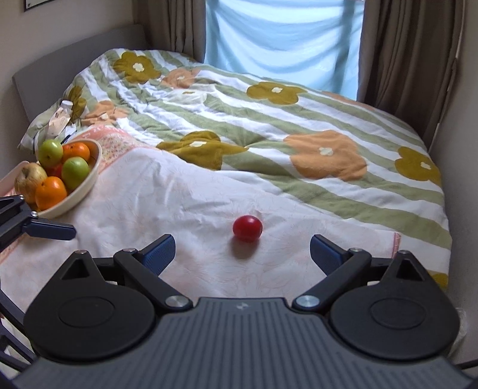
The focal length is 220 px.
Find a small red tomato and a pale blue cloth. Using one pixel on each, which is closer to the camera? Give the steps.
Small red tomato: pixel (247, 228), depth ~ 24.0 cm
Pale blue cloth: pixel (284, 39), depth ~ 120.0 cm
Compare the depths: 24.0 < 120.0
Closer to the camera: small red tomato
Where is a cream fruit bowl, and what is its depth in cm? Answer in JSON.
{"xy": [89, 176], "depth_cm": 27.8}
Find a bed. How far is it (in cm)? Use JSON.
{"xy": [298, 156], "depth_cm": 65.4}
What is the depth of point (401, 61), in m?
0.814
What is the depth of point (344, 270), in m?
0.074
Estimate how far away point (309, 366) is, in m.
0.031
